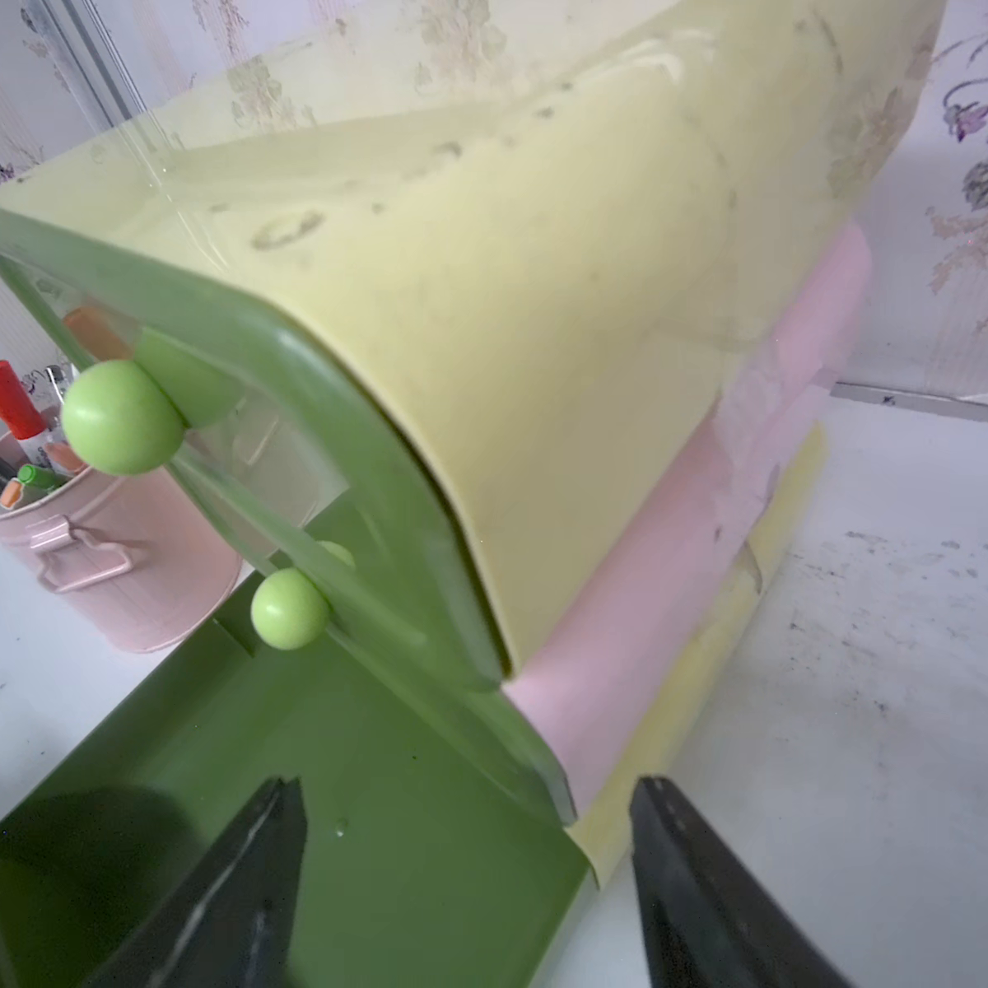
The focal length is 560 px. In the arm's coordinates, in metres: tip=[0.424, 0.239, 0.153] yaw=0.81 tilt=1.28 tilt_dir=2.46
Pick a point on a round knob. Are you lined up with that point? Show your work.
Round knob: at (123, 423)
Going straight down, the gripper lands at: (549, 956)
Offset right in the picture: about -0.060 m
Offset up in the picture: about 0.057 m
Picture right, in the arm's axes = (cos(yaw), sin(yaw)) = (cos(0.81), sin(0.81)) = (0.689, 0.724)
Picture up, in the arm's axes = (-sin(yaw), cos(yaw)) = (-0.724, 0.689)
Move = offset right * picture right + offset up * picture up = -0.060 * (0.689, 0.724) + 0.057 * (-0.724, 0.689) = (-0.083, -0.004) m
Target = tip + move = (0.424, 0.239) + (-0.083, -0.004) = (0.341, 0.235) m
Distance to move = sqrt((-0.083)^2 + (-0.004)^2) = 0.083 m
Lined up (within 0.02 m)? 0.083 >= 0.02, so no
